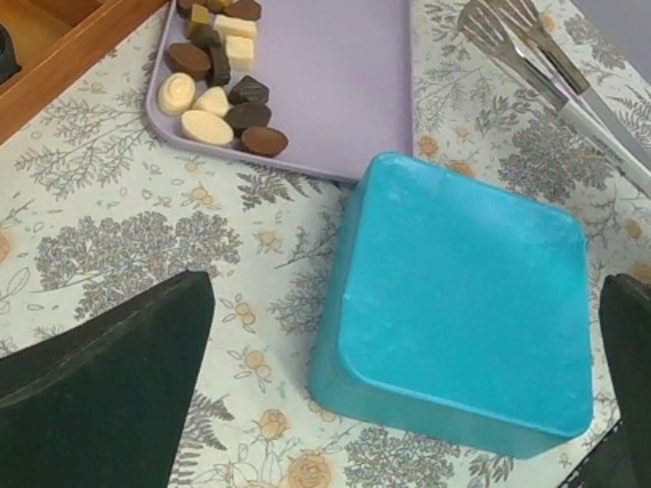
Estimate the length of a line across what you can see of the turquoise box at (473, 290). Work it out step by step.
Physical size ≈ 19.0 cm
Opposite edges: (438, 437), (498, 189)
Size in the image = √((498 − 438)² + (437 − 189)²) = 255 px
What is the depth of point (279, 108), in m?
0.575
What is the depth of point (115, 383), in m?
0.101
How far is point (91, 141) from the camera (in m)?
0.495
